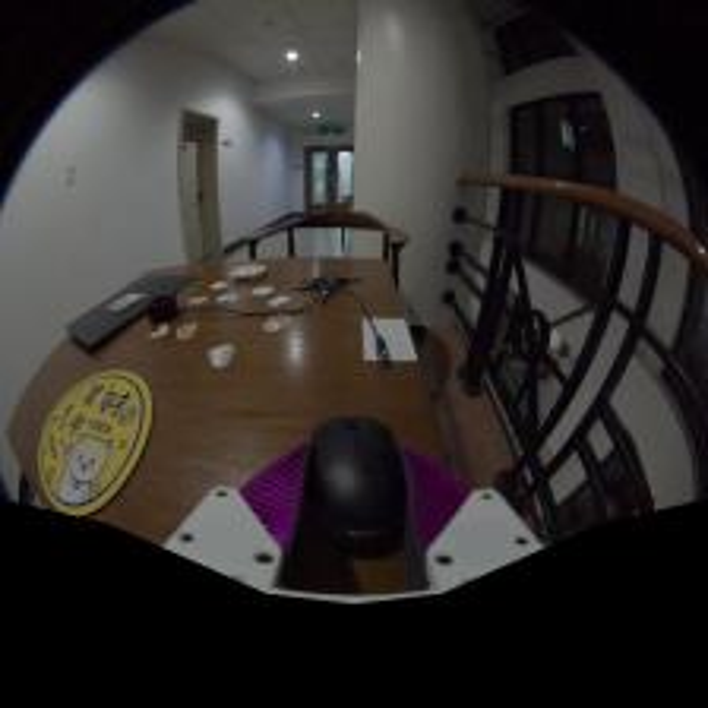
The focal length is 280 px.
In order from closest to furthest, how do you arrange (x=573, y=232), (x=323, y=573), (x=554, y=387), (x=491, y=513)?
(x=491, y=513) → (x=323, y=573) → (x=554, y=387) → (x=573, y=232)

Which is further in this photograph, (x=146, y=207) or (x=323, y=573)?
(x=146, y=207)

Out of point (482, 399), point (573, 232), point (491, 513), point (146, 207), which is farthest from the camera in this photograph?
point (573, 232)

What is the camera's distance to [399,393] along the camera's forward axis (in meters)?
0.265

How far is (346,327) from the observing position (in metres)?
0.371

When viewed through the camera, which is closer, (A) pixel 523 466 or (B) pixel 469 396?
(A) pixel 523 466

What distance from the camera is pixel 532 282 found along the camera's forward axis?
111.00 inches

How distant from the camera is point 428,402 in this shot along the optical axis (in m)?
0.254

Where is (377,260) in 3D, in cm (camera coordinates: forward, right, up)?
(65.1, 5.7, 22.6)

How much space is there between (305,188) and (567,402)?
6.921 m

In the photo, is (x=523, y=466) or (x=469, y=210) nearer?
(x=523, y=466)

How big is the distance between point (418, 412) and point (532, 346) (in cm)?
66.2

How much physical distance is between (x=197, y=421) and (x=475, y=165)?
1.638 metres

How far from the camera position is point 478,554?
0.197ft

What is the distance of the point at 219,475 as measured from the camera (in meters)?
0.178

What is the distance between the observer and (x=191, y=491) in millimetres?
162

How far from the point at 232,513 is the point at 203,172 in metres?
4.012

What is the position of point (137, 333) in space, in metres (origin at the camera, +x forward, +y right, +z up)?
(0.347, -0.356, 0.032)

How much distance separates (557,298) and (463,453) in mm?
2585

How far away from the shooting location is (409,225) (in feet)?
4.449

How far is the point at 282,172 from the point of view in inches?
200.56

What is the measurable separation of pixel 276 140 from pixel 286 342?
6083mm

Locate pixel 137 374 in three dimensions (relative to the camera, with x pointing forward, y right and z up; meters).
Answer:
(0.266, -0.273, -0.027)
